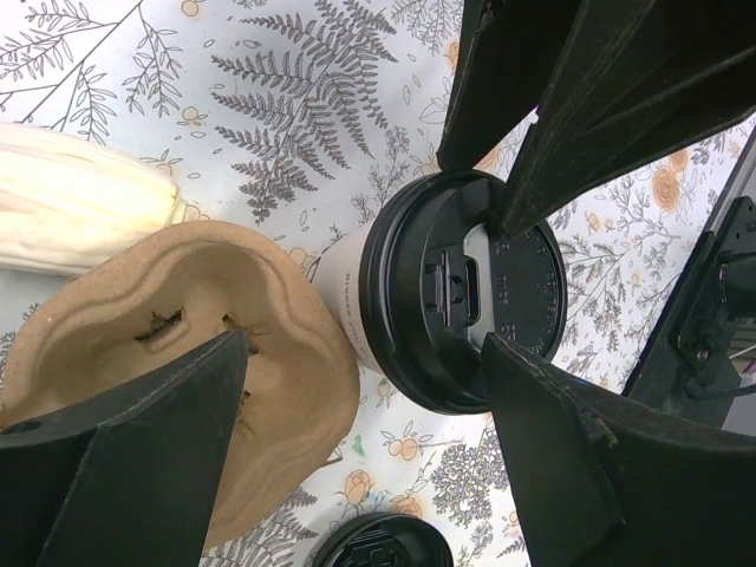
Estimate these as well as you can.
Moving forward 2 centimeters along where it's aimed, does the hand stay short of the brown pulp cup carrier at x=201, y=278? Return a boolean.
True
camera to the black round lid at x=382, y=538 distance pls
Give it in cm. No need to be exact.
26 centimeters.
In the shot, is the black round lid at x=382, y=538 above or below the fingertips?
Below.
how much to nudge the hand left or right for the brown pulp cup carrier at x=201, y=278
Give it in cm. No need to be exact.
7 centimeters left.
